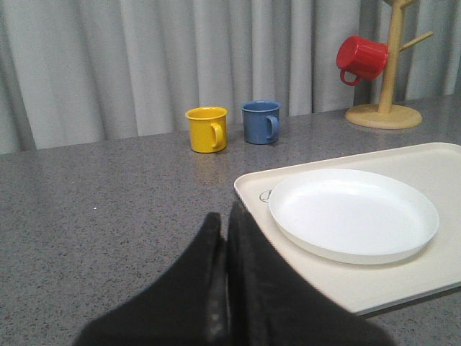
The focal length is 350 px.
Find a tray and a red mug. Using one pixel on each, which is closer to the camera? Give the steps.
Tray: pixel (429, 167), depth ≈ 53.4 cm
Red mug: pixel (362, 57), depth ≈ 67.1 cm
Comparison: 53.4 < 67.1
Closer to the camera: tray
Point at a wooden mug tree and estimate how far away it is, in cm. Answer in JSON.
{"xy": [385, 114], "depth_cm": 75.7}
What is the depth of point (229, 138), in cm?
71.4
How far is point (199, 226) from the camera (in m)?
0.423
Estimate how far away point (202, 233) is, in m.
0.100
